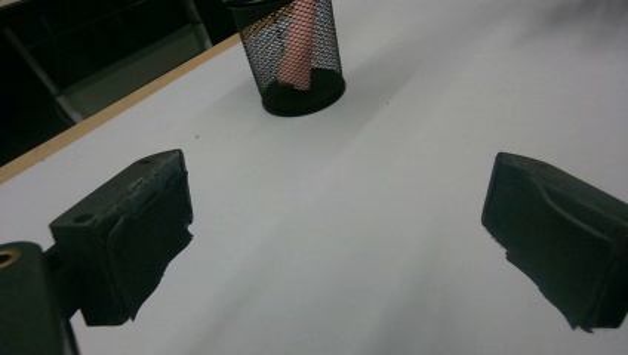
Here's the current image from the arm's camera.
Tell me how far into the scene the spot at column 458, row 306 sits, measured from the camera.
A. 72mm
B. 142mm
B. 142mm
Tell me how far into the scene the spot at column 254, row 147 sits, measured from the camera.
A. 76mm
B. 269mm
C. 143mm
B. 269mm
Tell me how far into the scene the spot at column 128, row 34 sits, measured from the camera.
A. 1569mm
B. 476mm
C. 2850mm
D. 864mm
A. 1569mm
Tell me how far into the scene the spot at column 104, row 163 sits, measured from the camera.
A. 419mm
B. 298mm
B. 298mm
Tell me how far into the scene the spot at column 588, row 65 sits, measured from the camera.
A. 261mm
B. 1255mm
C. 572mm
A. 261mm
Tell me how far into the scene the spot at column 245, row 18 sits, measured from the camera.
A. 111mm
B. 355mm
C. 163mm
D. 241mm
D. 241mm
